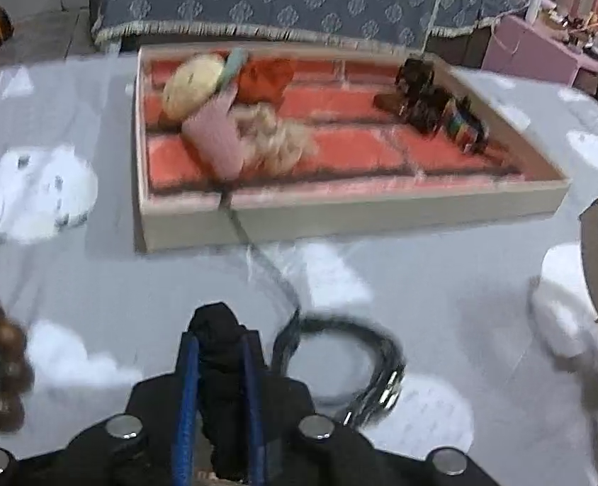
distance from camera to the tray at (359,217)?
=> approx. 26.2 cm
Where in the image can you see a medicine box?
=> not in the image
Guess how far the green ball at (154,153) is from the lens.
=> not in the image
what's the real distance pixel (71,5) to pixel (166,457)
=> approx. 364.3 cm
